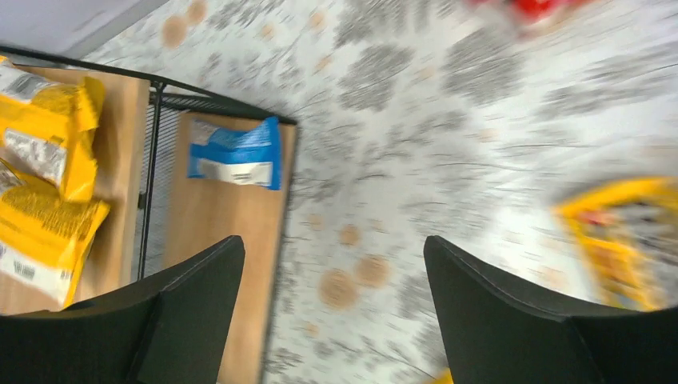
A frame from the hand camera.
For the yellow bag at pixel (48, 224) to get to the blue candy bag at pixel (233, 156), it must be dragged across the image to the right.
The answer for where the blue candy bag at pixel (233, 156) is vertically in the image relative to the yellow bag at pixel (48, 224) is up.
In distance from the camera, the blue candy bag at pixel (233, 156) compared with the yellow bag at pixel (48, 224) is farther.
